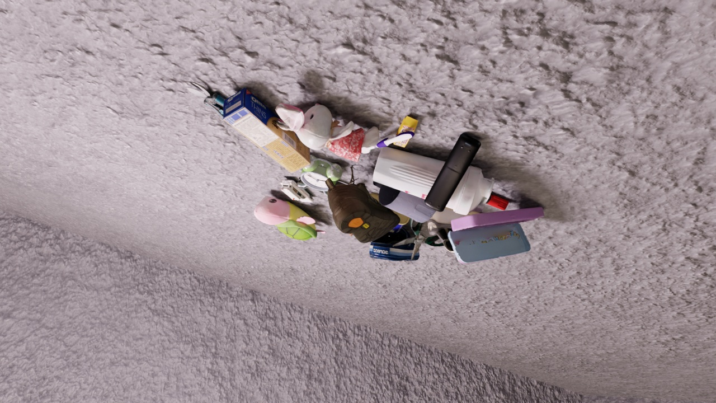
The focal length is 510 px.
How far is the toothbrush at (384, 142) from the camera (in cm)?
94.7
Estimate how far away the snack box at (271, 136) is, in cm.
101.1
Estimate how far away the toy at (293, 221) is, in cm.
145.4
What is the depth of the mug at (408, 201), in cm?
111.3
